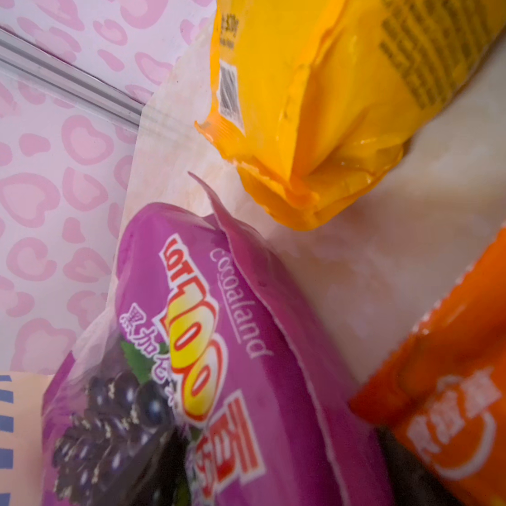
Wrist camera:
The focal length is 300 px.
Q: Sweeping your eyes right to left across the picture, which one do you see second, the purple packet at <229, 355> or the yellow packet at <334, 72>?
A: The purple packet
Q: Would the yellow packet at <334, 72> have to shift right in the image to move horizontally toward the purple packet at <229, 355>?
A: No
